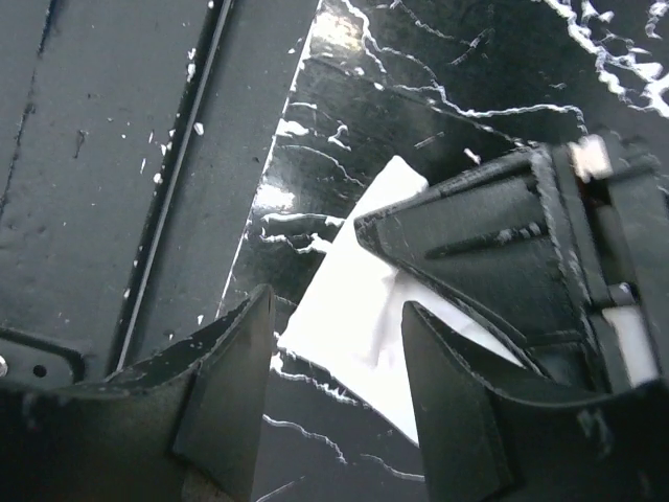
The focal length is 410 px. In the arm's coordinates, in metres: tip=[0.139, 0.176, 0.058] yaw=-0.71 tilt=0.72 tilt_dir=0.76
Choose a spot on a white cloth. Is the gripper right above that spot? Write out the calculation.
White cloth: at (345, 326)
Where the gripper would land: (326, 282)
Error right in the image ~ 0.007 m
Error up in the image ~ -0.019 m
Image right, in the arm's axes = (cos(yaw), sin(yaw)) = (cos(-0.71), sin(-0.71)) = (0.758, -0.652)
Image up, in the arm's axes = (-sin(yaw), cos(yaw)) = (0.652, 0.758)
Move = error right * image right + error up * image up = 0.007 * (0.758, -0.652) + (-0.019) * (0.652, 0.758) = (-0.007, -0.019) m
Target = tip + move = (0.139, 0.176) + (-0.007, -0.019) = (0.132, 0.157) m
Length of the move = sqrt((-0.007)**2 + (-0.019)**2) = 0.02025 m
Lined up (within 0.02 m)? 0.02025 >= 0.02, so no
